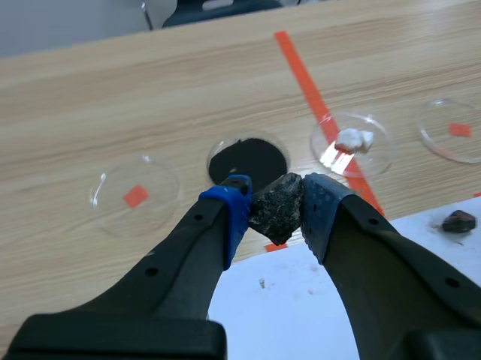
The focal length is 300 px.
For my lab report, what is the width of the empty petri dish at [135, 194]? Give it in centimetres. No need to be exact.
9 centimetres
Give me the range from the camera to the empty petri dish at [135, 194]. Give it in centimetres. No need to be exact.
31 centimetres
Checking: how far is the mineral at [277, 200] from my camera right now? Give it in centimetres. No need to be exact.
14 centimetres
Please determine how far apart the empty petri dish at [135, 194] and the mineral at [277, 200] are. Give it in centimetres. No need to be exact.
21 centimetres
